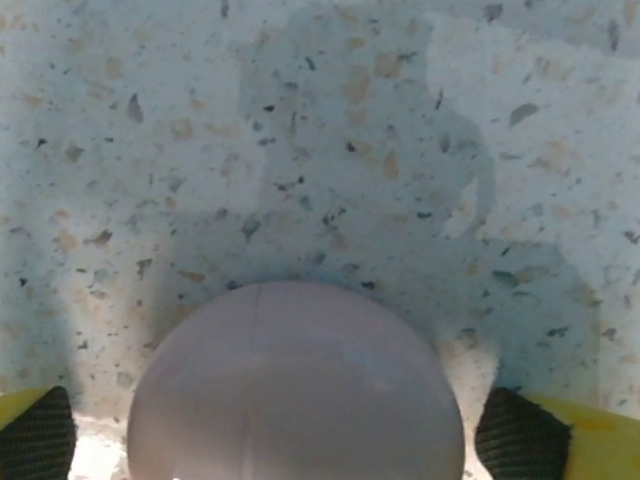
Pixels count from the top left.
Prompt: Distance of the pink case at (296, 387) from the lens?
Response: Somewhere near 7.4 cm.

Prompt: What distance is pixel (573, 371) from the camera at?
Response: The depth is 9.5 cm.

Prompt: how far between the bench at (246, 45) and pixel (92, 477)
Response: 8.2 cm or so.

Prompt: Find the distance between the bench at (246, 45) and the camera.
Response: About 8.2 cm.

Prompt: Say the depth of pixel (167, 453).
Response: Approximately 7.6 cm.

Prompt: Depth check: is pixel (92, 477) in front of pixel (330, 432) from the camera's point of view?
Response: no

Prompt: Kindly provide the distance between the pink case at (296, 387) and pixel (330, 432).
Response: approx 0.7 cm

